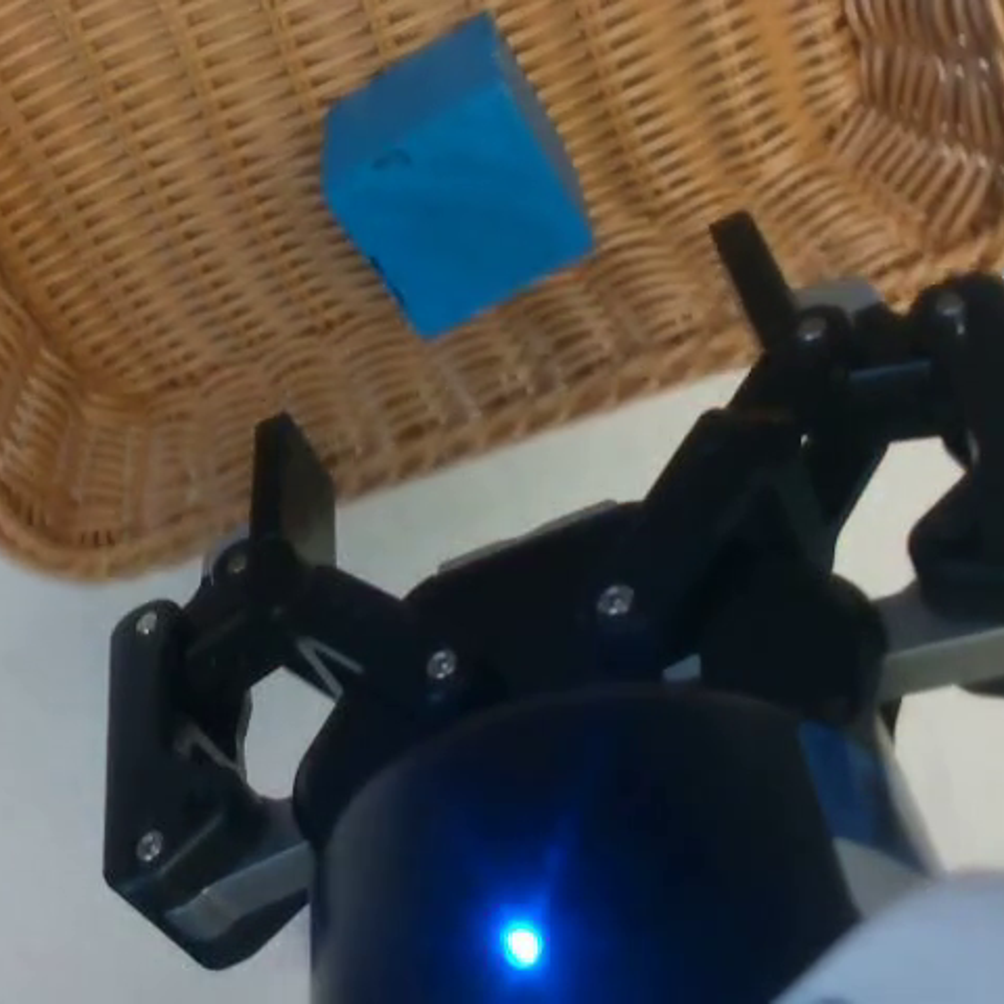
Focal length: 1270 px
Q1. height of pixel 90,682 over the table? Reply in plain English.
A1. It's 0 millimetres up.

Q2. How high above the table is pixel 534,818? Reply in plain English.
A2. Its height is 275 millimetres.

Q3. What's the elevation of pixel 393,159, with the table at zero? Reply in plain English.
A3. Its height is 58 millimetres.

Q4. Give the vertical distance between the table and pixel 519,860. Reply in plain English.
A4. It's 278 millimetres up.

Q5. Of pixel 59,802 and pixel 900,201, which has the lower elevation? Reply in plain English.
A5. Pixel 59,802 is lower.

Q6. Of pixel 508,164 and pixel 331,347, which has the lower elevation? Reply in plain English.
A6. It's pixel 331,347.

